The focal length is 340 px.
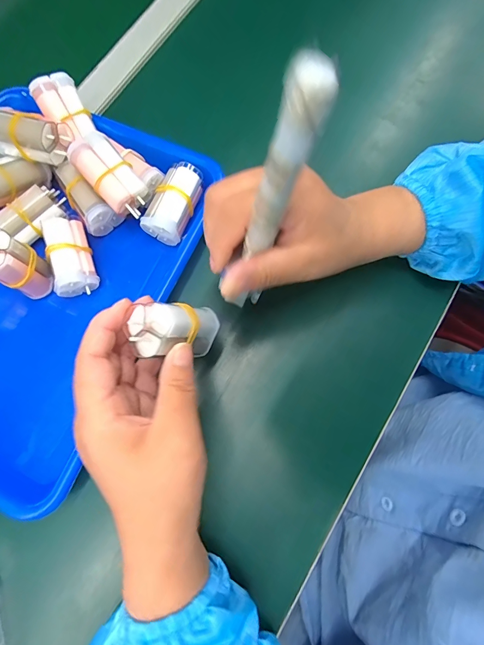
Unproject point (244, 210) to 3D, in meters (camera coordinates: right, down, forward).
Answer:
(0.002, -0.063, 0.194)

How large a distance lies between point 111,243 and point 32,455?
200 mm

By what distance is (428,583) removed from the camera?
0.228m

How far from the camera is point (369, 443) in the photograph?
1.081 ft

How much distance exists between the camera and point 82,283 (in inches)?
11.53

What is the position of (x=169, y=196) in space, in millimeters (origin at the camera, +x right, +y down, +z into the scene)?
(-63, -109, 299)

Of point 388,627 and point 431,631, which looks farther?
point 388,627

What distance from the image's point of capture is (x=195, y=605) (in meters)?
0.197

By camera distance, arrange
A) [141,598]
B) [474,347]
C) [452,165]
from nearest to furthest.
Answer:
[141,598], [452,165], [474,347]

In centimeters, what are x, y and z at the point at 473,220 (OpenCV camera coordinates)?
(16.5, -7.3, 24.5)

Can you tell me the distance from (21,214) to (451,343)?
0.744m

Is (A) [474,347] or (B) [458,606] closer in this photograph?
(B) [458,606]

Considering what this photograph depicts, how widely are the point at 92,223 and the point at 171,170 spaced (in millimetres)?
85

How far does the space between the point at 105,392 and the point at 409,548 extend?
0.285m

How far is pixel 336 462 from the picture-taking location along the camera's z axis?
0.331 m

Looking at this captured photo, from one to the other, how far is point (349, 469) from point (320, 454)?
29mm

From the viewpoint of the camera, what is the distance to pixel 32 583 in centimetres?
26.7

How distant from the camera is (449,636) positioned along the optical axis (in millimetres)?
191

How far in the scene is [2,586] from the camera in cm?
26.7

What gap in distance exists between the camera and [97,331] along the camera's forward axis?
20.0cm

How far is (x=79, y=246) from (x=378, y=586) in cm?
39.7

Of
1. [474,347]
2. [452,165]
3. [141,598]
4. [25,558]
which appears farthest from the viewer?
[474,347]

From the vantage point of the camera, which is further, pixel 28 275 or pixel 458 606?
pixel 28 275
